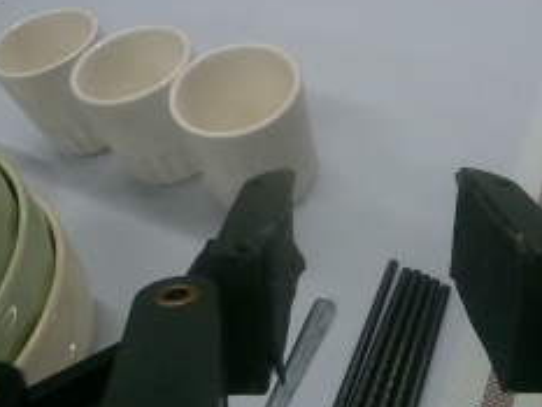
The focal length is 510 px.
Checking the black chopsticks at (391, 361) against point (161, 187), the farther from the camera turns out to be point (161, 187).
Checking point (238, 33) against the spoon handle at (296, 368), the farther from the camera turns out to be point (238, 33).
Checking point (143, 270) against point (475, 338), the farther from the camera turns out to be point (143, 270).
Checking point (394, 222) against point (443, 24), the farther from the camera turns out to be point (443, 24).
Straight-line distance, the black chopsticks at (391, 361) to the spoon handle at (296, 368): 0.041 meters.
The Euclidean distance from point (238, 33) to point (143, 270) measures 0.198 meters.
The depth at point (301, 94) is 0.228 meters.
The distance separating point (475, 338) and point (443, 24) is roughly 0.223 meters.
